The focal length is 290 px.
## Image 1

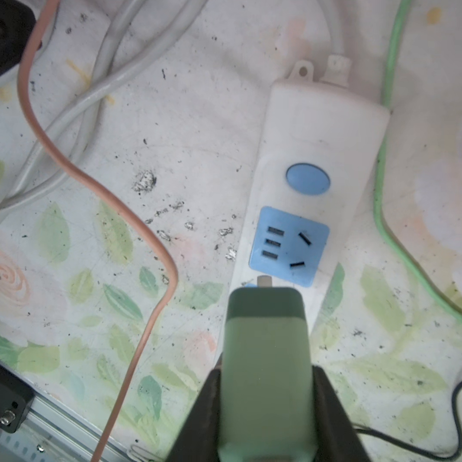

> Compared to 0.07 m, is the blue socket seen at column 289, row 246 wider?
Nope.
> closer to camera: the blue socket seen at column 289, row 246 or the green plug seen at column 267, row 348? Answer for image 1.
The green plug, it seems.
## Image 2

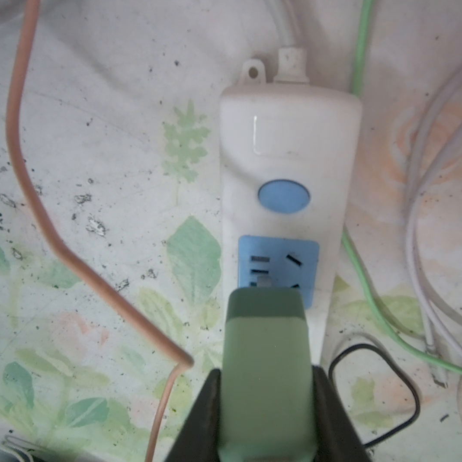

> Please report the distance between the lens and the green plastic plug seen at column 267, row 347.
0.085 m from the camera.
